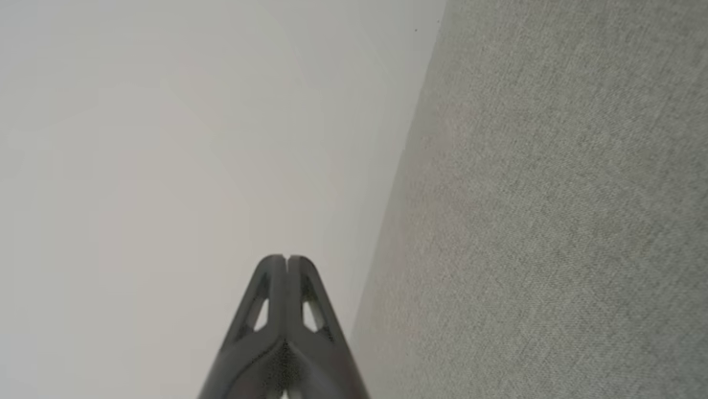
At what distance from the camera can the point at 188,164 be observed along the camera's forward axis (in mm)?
510

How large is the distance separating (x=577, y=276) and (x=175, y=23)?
1.405ft

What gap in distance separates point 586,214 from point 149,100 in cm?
42.9

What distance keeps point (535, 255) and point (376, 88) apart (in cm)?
34.9

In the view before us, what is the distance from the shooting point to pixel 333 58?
1.681 feet

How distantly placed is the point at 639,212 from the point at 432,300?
16.5 cm

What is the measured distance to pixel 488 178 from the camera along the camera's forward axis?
268 mm

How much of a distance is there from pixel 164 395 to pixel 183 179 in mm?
306

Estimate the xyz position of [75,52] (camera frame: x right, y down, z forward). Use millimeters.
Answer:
(-282, -150, 440)

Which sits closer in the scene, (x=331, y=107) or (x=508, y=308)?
(x=508, y=308)

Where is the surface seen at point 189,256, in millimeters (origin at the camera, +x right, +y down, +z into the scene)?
(-195, 68, 543)

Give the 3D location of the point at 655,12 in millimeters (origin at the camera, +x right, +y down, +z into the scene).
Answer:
(102, -64, 174)

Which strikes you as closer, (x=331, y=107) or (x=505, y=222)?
(x=505, y=222)

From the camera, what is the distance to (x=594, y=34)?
0.662 ft

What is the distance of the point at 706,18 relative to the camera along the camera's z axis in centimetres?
15.6

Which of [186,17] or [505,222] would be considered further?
[186,17]

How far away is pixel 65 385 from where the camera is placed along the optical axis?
1.838 feet

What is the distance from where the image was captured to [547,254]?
0.218 m

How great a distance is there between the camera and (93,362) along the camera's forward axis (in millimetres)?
559

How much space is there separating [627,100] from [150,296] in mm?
523

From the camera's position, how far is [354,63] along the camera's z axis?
0.520m
